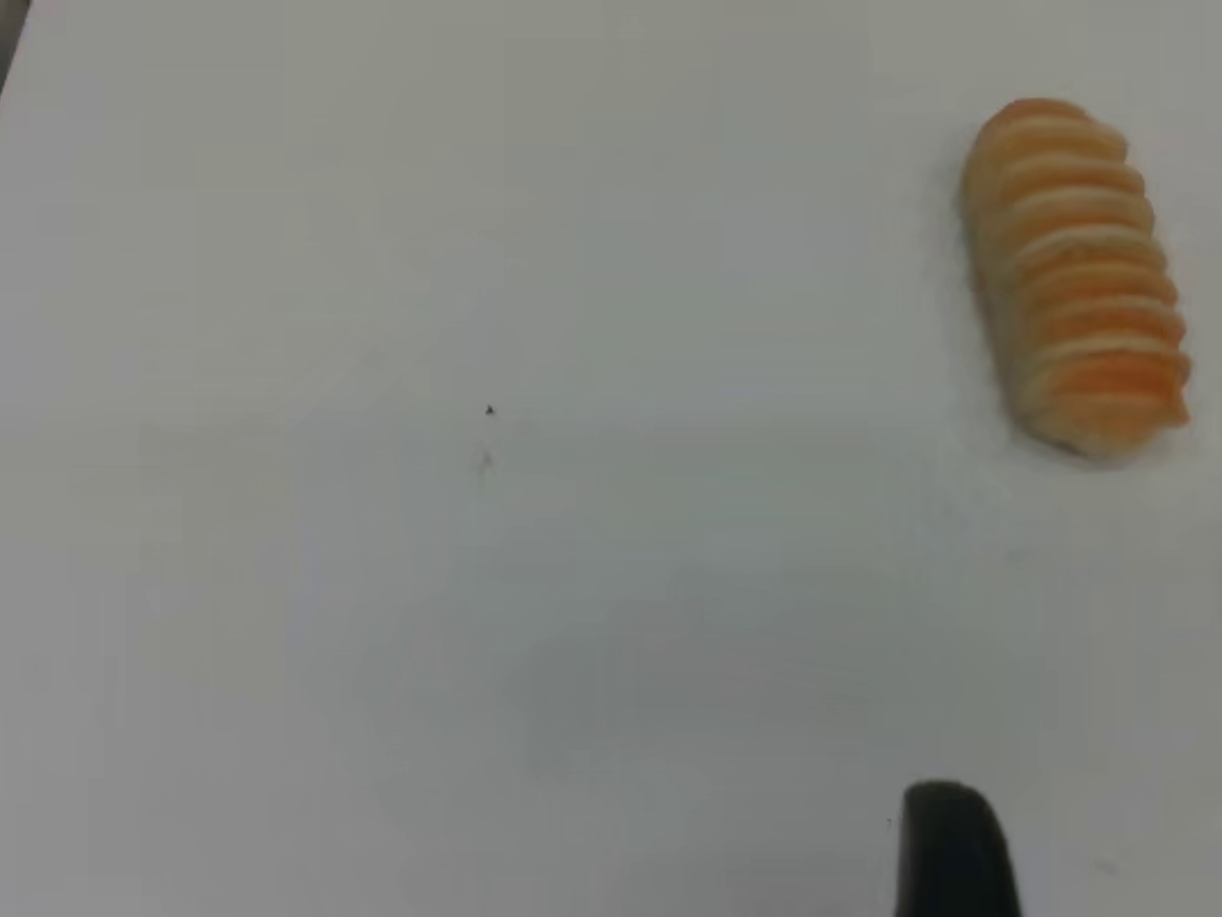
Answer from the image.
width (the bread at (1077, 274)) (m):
0.066
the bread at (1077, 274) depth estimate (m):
0.481
